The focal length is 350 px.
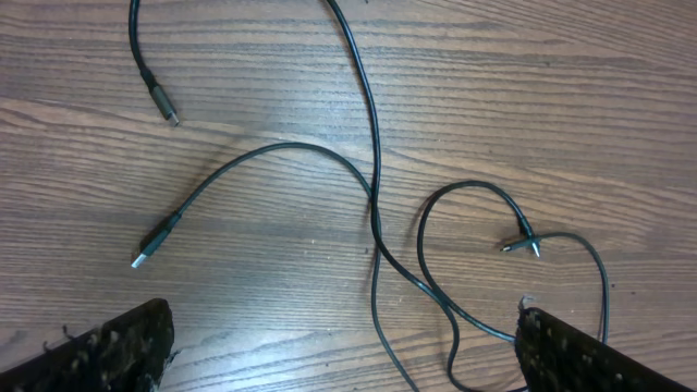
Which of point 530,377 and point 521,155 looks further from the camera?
point 521,155

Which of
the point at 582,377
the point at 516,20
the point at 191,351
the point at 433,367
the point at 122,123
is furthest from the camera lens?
the point at 433,367

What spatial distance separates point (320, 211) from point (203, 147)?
10.3 cm

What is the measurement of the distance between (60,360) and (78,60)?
0.254 metres

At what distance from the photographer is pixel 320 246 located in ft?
0.969

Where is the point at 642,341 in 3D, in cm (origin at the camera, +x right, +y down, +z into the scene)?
(33.1, 16.4, 39.7)

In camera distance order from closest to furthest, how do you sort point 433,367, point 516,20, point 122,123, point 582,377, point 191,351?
point 582,377 → point 122,123 → point 191,351 → point 516,20 → point 433,367

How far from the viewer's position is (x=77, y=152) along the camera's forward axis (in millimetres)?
246

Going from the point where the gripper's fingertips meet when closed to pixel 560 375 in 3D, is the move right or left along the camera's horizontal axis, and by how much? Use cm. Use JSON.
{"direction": "right", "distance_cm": 4.8}

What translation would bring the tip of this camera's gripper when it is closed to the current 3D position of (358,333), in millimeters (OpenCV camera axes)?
(9, 88, 219)

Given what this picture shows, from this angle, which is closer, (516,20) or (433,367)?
(516,20)

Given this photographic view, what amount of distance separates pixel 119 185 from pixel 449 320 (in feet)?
0.987

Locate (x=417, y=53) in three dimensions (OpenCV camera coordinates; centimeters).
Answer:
(5.6, -11.8, 29.2)

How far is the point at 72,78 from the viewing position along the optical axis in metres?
0.239

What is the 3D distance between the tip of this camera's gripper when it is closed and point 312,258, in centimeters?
20.3

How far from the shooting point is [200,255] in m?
0.274

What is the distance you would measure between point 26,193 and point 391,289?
284 mm

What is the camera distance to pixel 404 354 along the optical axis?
32.9 cm

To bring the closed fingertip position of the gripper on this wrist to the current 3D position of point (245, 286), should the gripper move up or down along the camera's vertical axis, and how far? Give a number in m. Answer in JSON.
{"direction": "down", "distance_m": 0.039}

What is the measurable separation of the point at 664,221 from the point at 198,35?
49.1cm

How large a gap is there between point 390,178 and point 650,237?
30.8 cm

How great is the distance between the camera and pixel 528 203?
13.28 inches

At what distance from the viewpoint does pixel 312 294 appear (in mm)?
299

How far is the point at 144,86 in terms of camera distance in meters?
0.249

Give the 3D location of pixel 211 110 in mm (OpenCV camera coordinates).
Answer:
(-103, -64, 262)

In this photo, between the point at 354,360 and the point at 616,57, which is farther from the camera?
the point at 616,57

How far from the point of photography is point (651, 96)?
354 mm
